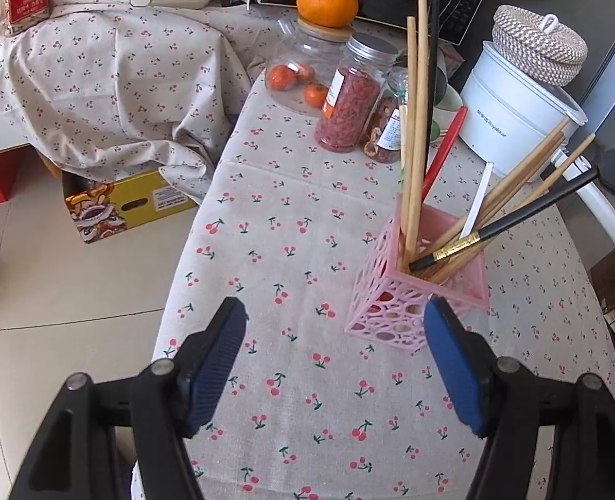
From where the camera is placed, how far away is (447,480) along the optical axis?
19.3 centimetres

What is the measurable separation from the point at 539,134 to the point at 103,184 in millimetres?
752

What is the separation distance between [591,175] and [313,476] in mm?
257

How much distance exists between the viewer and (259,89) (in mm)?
438

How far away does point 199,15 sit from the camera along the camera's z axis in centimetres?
37.6

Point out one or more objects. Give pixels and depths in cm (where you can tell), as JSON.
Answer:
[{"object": "pink lattice holder", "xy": [399, 305], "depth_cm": 20.8}, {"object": "white cooker pot", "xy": [517, 115], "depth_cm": 37.5}, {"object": "black chopstick", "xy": [502, 222]}]

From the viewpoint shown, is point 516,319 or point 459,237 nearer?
point 459,237

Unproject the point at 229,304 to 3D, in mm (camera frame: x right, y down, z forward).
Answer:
(-28, 20, 111)

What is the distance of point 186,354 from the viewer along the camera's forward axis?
0.083m

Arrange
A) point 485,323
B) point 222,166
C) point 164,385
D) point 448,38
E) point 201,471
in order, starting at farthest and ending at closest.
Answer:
1. point 448,38
2. point 222,166
3. point 485,323
4. point 201,471
5. point 164,385

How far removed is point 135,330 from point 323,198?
426mm

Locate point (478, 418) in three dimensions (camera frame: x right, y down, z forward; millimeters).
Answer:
(42, 44, 63)

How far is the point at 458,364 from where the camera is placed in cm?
8.1

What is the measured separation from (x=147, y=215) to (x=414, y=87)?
0.594m

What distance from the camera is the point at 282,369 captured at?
9.10 inches

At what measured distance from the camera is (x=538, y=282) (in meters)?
0.350

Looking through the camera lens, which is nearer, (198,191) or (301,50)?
(301,50)

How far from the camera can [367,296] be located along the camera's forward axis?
0.225 meters
